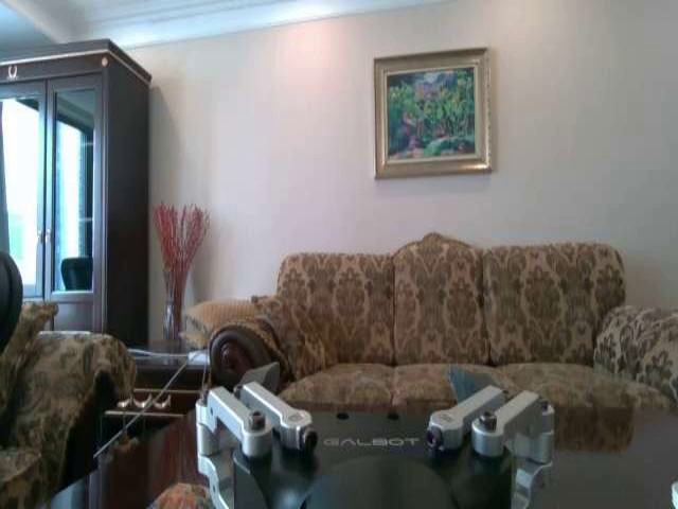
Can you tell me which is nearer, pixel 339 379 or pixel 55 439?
pixel 55 439

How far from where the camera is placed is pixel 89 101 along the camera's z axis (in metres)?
2.335

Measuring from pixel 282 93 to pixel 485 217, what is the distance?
160.8 cm

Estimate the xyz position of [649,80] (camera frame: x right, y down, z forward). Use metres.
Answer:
(1.973, -0.866, 2.193)

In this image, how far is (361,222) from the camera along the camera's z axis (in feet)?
7.993

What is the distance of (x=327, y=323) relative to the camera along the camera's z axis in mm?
2079

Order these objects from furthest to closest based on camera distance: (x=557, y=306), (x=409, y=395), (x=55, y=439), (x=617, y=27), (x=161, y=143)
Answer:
(x=161, y=143), (x=617, y=27), (x=557, y=306), (x=409, y=395), (x=55, y=439)

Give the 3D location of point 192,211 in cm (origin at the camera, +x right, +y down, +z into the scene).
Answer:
(-114.8, -27.9, 262.1)

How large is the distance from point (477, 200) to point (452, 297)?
0.619m

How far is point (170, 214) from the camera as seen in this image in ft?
7.969

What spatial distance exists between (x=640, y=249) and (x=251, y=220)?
102.32 inches

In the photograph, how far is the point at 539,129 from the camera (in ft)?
7.497

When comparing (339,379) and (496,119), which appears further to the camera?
(496,119)

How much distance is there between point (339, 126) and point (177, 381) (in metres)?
1.628

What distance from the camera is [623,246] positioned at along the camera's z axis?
2.175 meters

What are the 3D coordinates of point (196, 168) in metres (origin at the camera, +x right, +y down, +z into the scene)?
(-1.125, -0.533, 2.641)

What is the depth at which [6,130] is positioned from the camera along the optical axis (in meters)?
2.448

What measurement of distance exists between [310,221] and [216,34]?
135.3cm

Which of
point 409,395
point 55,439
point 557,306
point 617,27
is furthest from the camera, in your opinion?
point 617,27

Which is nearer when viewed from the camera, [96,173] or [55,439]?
[55,439]

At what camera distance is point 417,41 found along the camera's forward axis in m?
2.436

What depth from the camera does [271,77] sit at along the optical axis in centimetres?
258.3

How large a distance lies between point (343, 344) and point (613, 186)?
1.899 m
